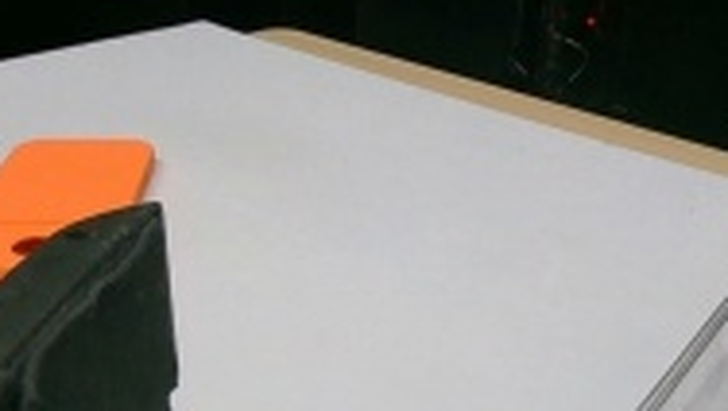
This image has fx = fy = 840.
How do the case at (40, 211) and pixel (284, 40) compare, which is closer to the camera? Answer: The case at (40, 211)
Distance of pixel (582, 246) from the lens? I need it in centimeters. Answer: Around 40.8 centimeters
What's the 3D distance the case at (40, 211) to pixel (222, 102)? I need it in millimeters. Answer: Around 195 millimeters
